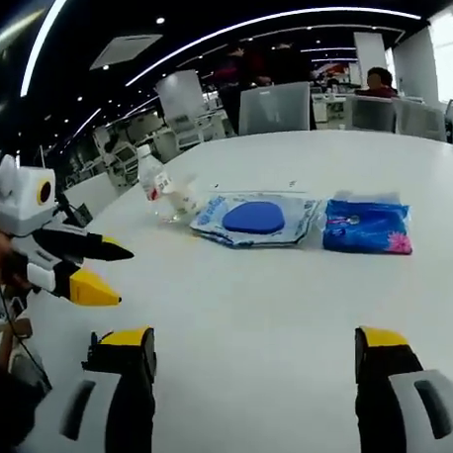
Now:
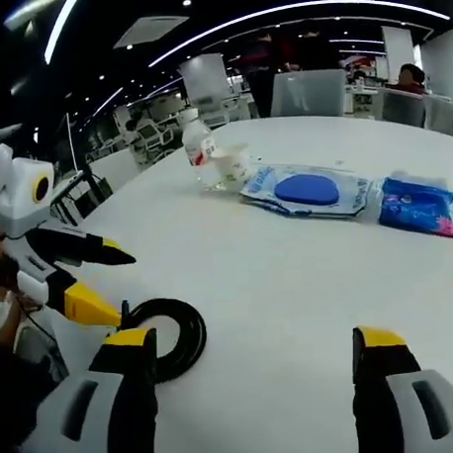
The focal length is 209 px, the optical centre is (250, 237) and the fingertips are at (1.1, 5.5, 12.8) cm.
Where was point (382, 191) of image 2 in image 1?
[325, 215]
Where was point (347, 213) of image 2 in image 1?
[288, 241]
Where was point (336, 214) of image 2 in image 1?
[278, 242]
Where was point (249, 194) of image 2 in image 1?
[198, 227]
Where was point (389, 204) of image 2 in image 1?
[332, 227]
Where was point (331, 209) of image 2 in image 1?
[273, 237]
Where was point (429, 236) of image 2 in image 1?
[380, 256]
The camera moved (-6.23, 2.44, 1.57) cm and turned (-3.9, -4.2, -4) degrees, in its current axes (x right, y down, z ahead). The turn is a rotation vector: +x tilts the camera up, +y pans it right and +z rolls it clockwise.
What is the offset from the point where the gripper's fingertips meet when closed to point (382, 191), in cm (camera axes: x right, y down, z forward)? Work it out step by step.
In image 1: (325, 215)
Lens distortion: too large to triangulate
Estimated depth ≈ 25.9 cm
Right of the camera ≈ 19.4 cm
Down from the camera ≈ -6.8 cm
From the fingertips = (right, down, depth) - fingertips = (19.4, -6.8, 25.9) - (1.1, 5.5, 12.8) = (18.3, -12.3, 13.1) cm
Between the fingers? no
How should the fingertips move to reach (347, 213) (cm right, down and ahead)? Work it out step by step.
In image 1: (288, 241)
Lens distortion: too large to triangulate
Estimated depth ≈ 27.9 cm
Right of the camera ≈ 14.1 cm
Down from the camera ≈ -3.5 cm
From the fingertips = (right, down, depth) - fingertips = (14.1, -3.5, 27.9) - (1.1, 5.5, 12.8) = (13.0, -9.0, 15.1) cm
Between the fingers? no
